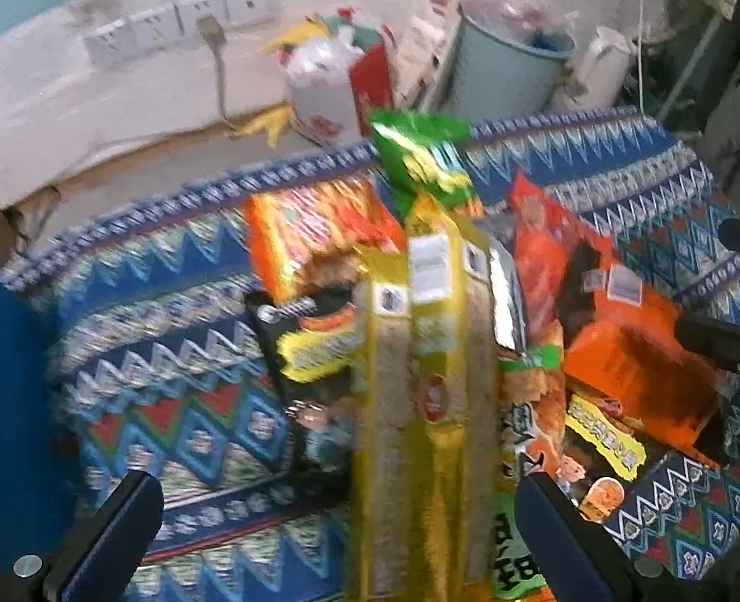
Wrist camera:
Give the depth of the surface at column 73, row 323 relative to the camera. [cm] 23.3
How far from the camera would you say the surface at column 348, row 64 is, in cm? 59.7
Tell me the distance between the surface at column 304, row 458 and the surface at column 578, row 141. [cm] 35.9
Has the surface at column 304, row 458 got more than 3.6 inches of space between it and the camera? yes
